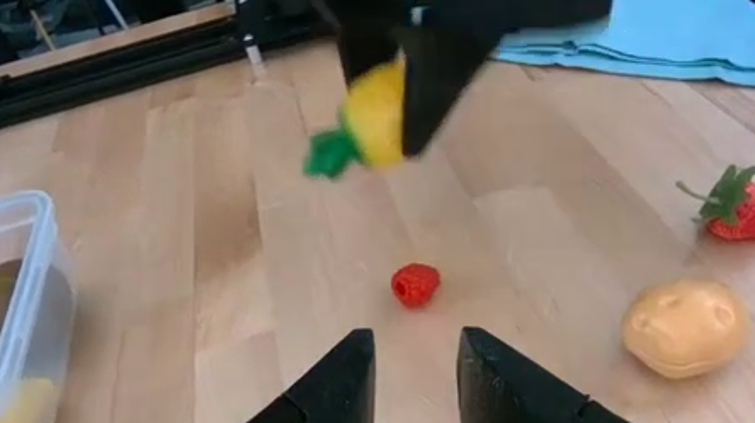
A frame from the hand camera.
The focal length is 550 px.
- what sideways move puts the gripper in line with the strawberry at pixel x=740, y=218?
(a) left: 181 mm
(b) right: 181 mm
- (b)
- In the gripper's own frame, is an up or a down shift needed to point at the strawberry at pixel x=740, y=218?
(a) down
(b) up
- (a)
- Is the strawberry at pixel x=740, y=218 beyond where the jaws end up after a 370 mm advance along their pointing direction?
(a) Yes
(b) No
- (b)
